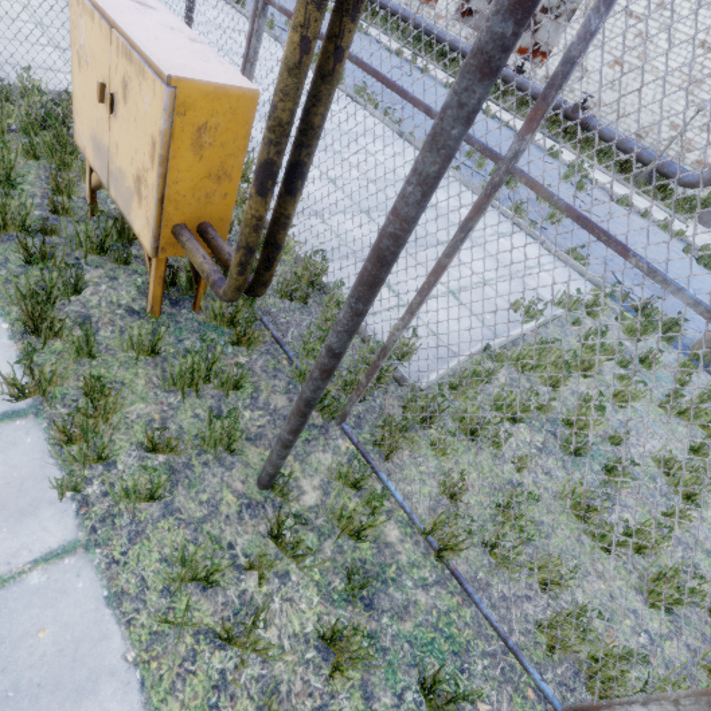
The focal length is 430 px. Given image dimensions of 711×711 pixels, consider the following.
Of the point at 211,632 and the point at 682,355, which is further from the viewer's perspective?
the point at 682,355

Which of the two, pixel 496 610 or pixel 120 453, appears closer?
pixel 120 453

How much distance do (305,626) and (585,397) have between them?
4300mm

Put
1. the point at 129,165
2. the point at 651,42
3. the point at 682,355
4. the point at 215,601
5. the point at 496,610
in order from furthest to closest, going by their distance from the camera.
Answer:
1. the point at 651,42
2. the point at 682,355
3. the point at 496,610
4. the point at 129,165
5. the point at 215,601

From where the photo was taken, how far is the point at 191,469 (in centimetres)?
303

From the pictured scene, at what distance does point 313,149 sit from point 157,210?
1.35m

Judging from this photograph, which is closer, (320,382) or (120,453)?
(320,382)

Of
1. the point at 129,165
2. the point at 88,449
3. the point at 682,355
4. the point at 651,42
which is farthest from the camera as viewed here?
the point at 651,42

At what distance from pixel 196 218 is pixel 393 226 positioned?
6.86ft

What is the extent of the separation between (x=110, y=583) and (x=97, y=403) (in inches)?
42.5

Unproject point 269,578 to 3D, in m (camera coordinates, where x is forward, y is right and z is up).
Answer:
(2.55, -0.51, -1.29)

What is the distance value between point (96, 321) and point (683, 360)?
8.90 m

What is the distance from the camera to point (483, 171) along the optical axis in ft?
36.9

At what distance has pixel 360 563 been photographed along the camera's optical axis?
308 centimetres

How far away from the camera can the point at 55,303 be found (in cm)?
341

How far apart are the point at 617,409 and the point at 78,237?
6.54 metres

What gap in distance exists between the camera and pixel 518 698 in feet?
9.61

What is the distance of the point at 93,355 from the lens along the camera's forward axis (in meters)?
3.22

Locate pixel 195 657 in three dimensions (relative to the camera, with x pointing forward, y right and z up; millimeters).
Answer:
(2375, -874, -1630)

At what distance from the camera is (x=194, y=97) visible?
8.21 feet

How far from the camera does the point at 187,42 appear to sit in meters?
2.85

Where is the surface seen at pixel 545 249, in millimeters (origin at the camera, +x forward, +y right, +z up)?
(8964, 3877, 2214)

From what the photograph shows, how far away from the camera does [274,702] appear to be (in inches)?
89.3
